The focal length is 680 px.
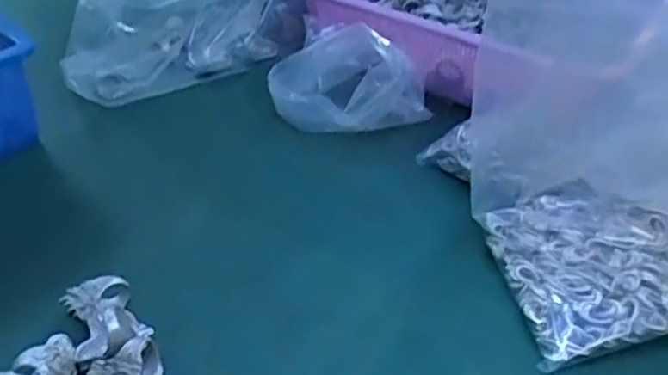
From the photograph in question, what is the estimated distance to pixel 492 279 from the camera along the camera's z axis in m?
0.43

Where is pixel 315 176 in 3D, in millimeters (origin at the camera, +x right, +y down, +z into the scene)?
(-14, -8, 514)

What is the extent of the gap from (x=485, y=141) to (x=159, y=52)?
312mm

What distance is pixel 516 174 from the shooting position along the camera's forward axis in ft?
1.56

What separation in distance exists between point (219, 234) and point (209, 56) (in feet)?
0.69

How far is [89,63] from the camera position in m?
0.61

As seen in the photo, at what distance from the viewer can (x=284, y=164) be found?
0.53 metres

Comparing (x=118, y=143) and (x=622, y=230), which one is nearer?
(x=622, y=230)

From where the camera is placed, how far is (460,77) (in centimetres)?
56.3

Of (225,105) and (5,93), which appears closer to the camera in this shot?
(5,93)

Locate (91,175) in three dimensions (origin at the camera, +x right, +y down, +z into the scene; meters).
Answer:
(-0.189, -0.010, 0.530)

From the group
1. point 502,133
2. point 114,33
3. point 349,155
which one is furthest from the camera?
point 114,33

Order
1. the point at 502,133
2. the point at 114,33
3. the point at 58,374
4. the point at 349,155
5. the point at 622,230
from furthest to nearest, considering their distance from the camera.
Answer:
the point at 114,33
the point at 349,155
the point at 502,133
the point at 622,230
the point at 58,374

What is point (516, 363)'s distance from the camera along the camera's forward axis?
38.7 cm

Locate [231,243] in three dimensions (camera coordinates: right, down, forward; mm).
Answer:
(-72, 40, 480)

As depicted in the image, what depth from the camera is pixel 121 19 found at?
23.60 inches

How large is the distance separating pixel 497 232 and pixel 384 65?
157 millimetres

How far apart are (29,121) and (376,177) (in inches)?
10.67

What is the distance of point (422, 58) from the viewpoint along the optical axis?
1.840ft

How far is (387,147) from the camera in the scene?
54.0 centimetres

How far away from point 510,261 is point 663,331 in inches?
3.75

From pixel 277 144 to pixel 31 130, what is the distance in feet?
0.63

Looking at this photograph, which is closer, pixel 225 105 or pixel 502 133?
pixel 502 133
